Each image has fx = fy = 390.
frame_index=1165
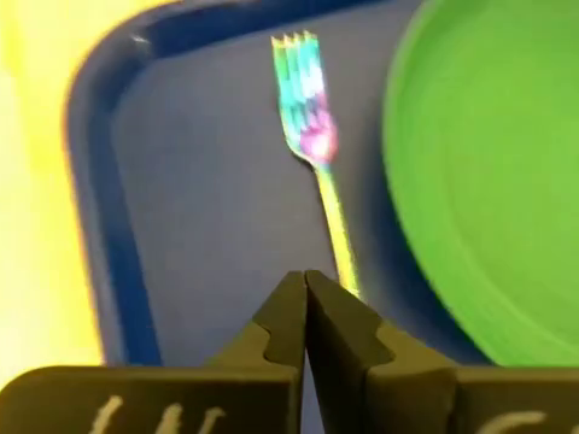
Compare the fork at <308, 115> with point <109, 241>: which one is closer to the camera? Between the fork at <308, 115> and point <109, 241>, the one closer to the camera is point <109, 241>.
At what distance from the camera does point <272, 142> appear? The distance from the camera to point <272, 142> is 21.3 cm.
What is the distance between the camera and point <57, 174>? The estimated depth of point <57, 174> from the camera is 20.5 cm.
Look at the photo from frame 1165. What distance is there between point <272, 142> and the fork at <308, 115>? Straight-line distance, point <272, 142> to the fork at <308, 115>: 2.6 cm.
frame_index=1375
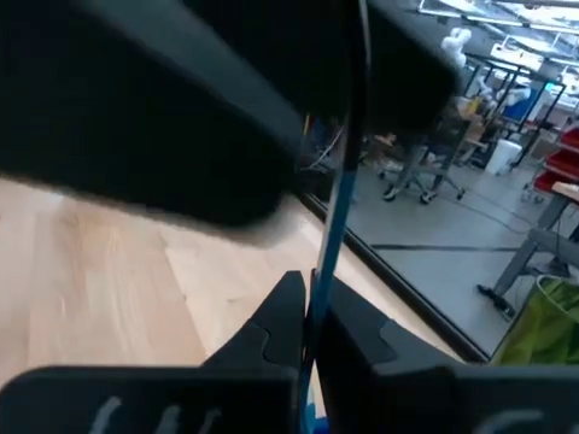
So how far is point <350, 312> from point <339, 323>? Measured in 3D, the distance from point <350, 312> to point <339, 323> is 0.4 cm.
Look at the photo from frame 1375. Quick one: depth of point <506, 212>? Point <506, 212> has a depth from the camera of 465.8 cm.
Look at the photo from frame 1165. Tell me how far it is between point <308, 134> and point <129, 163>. distance from point <308, 134> to point <129, 163> is roughly 9.8 cm
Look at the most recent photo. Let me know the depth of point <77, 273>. The camera is separated from point <77, 273> by 37.8 cm.
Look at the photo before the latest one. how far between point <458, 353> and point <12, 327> The vector from point <458, 353> to point <12, 327> has a length of 21.7 cm.
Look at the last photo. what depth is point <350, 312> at The camera is separated from point <350, 312> by 7.8 cm.
